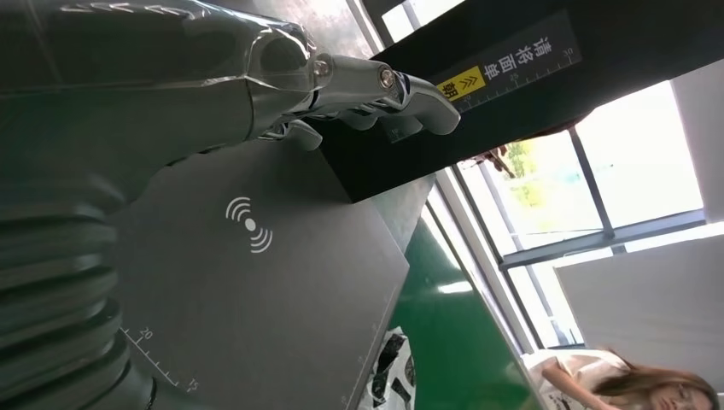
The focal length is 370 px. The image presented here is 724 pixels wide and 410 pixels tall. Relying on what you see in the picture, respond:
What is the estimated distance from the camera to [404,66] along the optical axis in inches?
11.63
